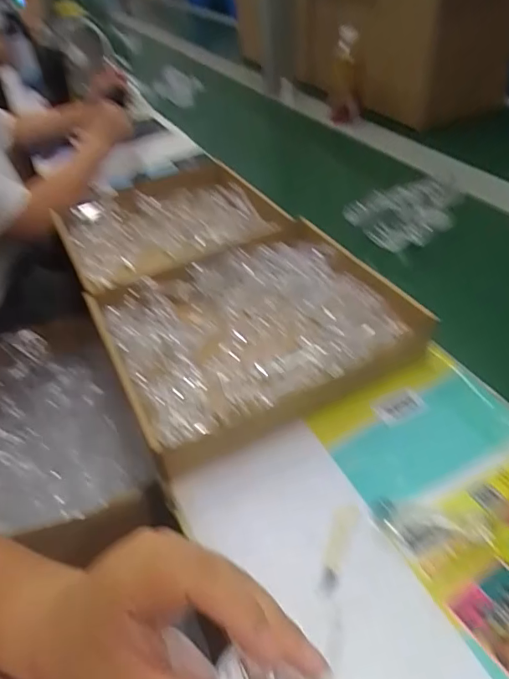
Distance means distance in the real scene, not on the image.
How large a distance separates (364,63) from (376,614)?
105.2 cm

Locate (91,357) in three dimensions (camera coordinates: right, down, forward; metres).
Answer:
(-0.295, 0.033, 0.874)

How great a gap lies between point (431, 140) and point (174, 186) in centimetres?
57.7

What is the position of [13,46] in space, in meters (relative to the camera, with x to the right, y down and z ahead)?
(-0.720, -0.875, 1.444)

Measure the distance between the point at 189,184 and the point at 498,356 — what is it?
60.4 cm

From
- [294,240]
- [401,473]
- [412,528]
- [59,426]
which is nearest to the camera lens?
[412,528]

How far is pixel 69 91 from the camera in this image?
52.71 inches

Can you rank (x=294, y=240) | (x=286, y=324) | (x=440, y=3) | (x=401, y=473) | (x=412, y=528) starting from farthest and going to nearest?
(x=440, y=3)
(x=294, y=240)
(x=286, y=324)
(x=401, y=473)
(x=412, y=528)

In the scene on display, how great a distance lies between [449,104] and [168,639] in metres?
1.290

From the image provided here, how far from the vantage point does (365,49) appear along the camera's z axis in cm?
99.5

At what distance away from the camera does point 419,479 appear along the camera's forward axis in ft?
1.430

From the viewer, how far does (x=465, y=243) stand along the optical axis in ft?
2.336

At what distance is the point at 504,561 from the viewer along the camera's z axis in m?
0.376

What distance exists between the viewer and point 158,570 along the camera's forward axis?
18.5 cm

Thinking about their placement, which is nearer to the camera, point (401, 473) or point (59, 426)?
point (401, 473)

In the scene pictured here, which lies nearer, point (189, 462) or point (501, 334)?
point (189, 462)

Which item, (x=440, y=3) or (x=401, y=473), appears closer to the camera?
(x=401, y=473)

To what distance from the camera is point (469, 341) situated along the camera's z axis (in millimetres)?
807

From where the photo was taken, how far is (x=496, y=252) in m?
0.702

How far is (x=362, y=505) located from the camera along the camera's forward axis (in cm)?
41.1

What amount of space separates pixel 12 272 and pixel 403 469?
89.2 cm

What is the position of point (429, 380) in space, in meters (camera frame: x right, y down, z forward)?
(0.182, 0.042, 0.503)

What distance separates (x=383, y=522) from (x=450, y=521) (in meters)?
0.055
